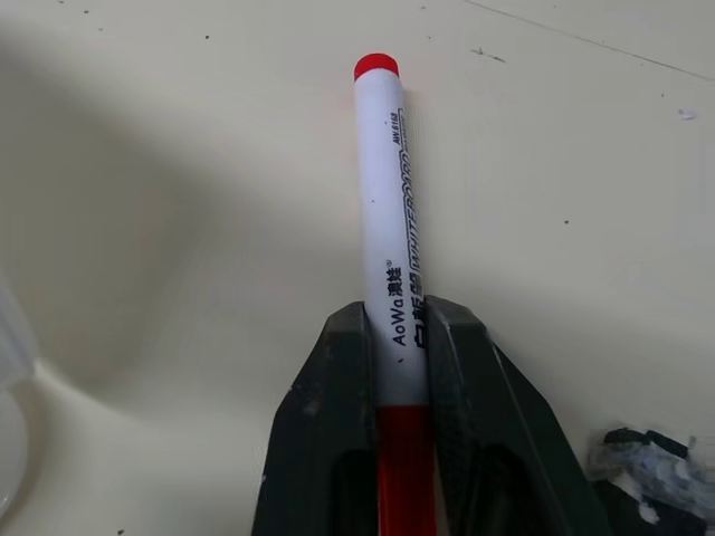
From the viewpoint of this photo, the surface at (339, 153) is five inches away.
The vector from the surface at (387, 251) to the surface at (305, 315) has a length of one inch.
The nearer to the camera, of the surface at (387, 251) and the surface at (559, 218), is the surface at (387, 251).
